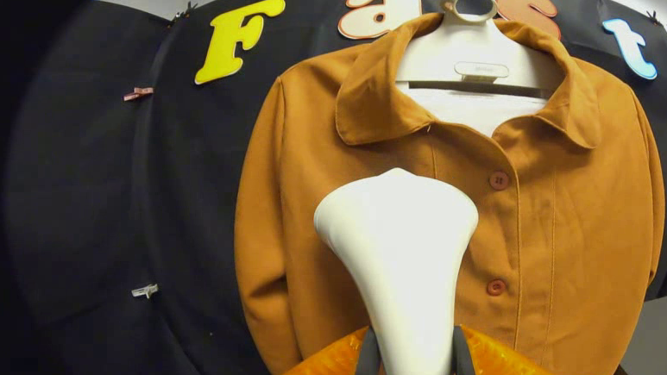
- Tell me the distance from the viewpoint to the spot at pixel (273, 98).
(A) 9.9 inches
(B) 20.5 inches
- A
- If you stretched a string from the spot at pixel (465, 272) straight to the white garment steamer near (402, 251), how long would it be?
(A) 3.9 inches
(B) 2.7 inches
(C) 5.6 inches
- A
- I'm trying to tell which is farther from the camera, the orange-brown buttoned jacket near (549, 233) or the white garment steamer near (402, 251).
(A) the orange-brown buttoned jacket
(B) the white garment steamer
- A
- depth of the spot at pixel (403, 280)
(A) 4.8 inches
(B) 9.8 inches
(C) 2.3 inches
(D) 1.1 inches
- A
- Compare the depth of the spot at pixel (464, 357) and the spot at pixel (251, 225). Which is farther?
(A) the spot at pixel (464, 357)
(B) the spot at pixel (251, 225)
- B
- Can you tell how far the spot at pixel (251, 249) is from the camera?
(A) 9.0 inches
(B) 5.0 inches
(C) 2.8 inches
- A
